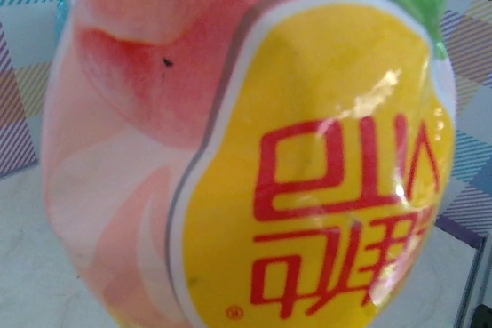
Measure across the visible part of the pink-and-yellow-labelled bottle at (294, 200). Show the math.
Real size ≈ 6.8 cm
Endpoints: (45, 200), (440, 200)
Apparent size = 440 − 45 = 395 px
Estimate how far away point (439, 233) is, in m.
0.689
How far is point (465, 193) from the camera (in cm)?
70.8
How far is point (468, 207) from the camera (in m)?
0.718
